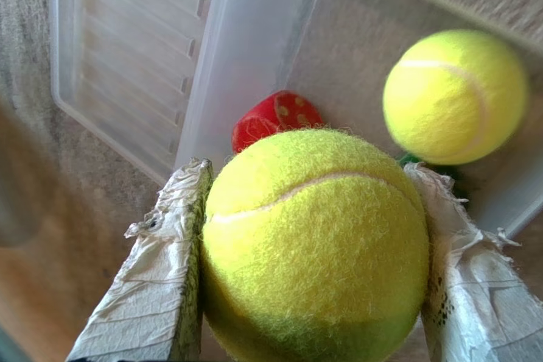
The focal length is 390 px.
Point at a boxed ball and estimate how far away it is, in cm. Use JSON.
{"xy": [455, 95], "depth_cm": 18.5}
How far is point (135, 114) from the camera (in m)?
0.408
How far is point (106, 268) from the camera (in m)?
0.585
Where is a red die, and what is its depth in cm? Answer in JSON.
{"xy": [276, 117], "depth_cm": 25.6}
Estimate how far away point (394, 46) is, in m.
0.247
